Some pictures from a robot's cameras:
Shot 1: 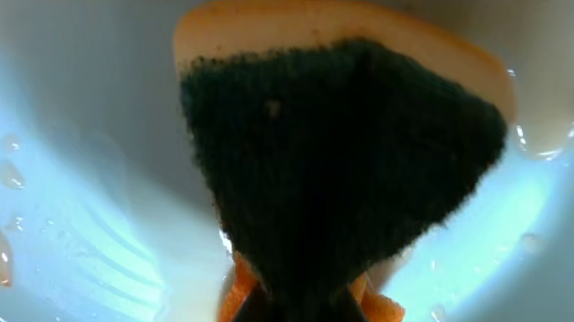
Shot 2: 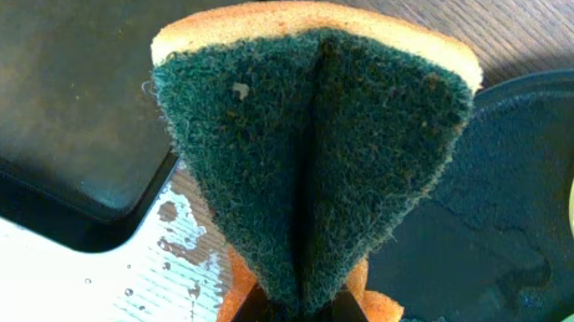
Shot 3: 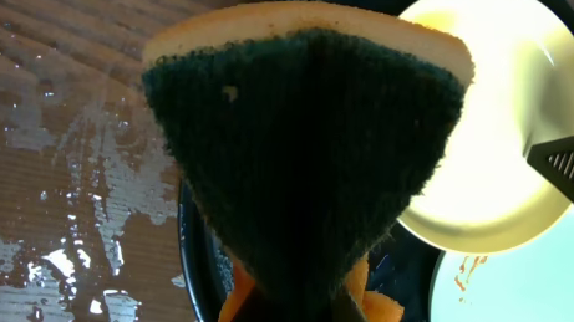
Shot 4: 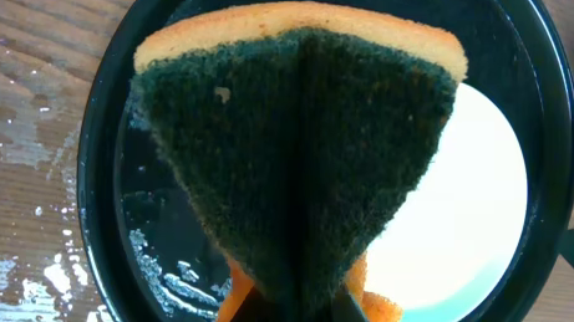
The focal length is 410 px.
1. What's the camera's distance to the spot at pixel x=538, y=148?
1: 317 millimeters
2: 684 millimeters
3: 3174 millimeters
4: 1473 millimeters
1: 317 millimeters
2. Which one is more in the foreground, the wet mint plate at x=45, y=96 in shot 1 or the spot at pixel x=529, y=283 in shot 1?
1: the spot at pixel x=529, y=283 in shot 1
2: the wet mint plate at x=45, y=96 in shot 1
2: the wet mint plate at x=45, y=96 in shot 1
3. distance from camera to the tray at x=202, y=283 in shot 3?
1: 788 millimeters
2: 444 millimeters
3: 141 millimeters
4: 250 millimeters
4: 250 millimeters
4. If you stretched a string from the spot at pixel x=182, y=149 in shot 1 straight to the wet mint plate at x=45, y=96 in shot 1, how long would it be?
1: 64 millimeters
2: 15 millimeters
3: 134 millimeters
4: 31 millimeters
4: 31 millimeters
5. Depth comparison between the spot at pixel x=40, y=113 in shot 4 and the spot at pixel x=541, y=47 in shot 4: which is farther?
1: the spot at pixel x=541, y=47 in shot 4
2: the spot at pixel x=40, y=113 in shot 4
1: the spot at pixel x=541, y=47 in shot 4
